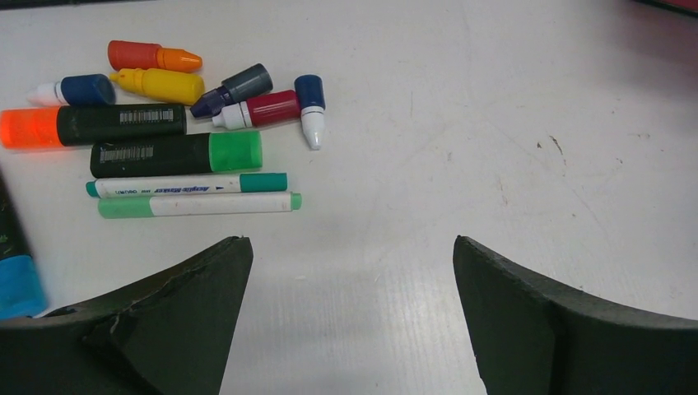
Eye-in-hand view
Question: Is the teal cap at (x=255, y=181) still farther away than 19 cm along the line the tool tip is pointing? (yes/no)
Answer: No

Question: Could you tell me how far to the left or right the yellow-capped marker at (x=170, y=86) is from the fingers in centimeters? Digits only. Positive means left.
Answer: 12.2

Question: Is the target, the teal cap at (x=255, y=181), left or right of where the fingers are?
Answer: left

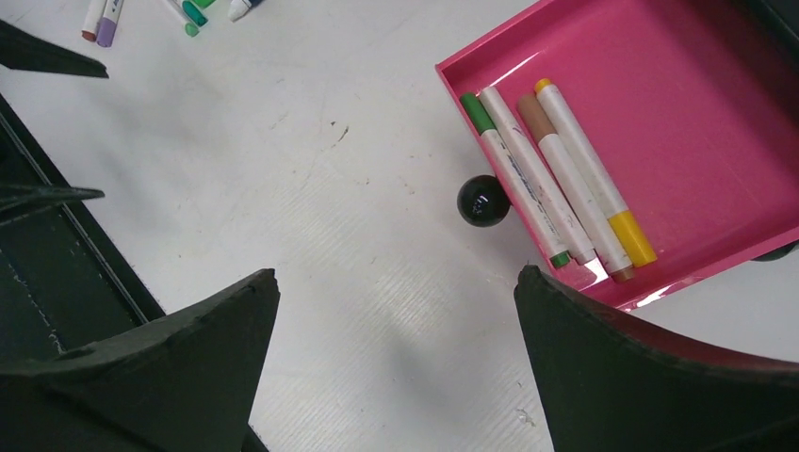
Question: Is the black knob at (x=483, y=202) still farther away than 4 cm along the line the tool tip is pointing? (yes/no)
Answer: Yes

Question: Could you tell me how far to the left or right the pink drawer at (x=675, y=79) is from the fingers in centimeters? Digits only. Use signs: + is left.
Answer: -15.9

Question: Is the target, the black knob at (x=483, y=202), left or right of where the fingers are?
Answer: right

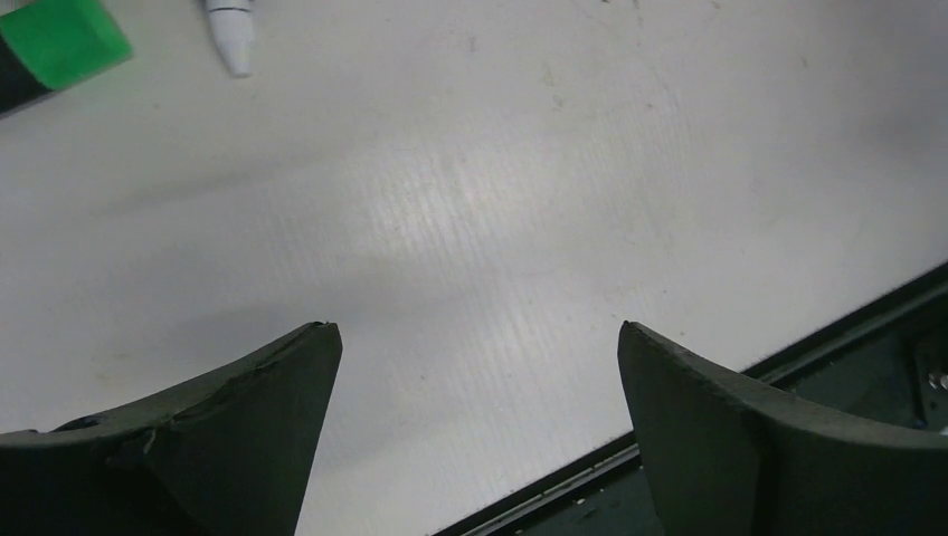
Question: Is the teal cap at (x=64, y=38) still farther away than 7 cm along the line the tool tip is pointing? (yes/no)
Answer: Yes

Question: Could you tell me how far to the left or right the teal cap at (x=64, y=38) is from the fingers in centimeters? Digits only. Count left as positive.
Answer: 14.9

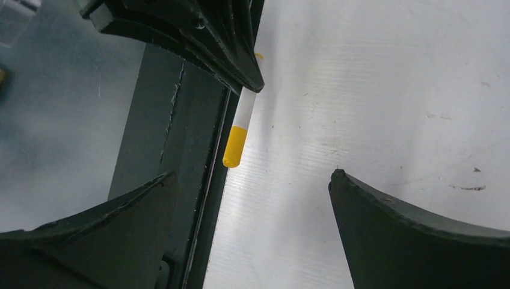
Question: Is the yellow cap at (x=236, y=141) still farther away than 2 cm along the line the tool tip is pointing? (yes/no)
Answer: Yes

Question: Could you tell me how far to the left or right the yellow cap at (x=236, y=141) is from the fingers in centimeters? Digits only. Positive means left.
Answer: 1.3

